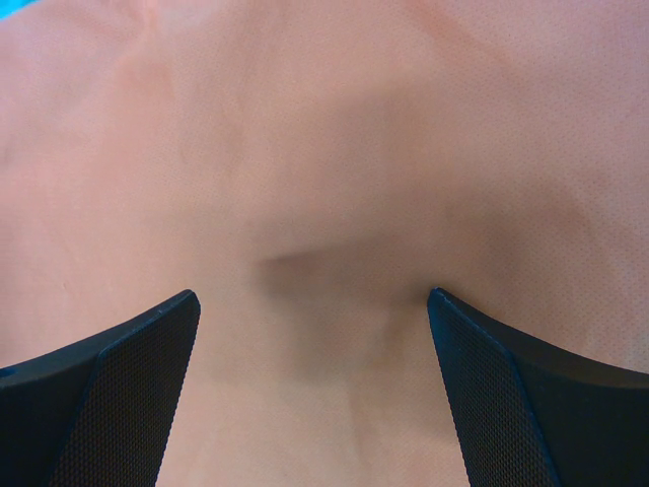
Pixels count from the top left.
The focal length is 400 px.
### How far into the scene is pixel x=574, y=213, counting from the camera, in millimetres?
130 millimetres

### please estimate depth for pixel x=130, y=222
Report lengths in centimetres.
19.2 centimetres

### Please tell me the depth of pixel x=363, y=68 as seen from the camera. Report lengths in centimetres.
14.2 centimetres

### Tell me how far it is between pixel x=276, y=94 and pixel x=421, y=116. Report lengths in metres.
0.057 metres

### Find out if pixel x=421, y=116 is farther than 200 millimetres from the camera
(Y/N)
N

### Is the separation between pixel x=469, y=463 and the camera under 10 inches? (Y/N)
Y

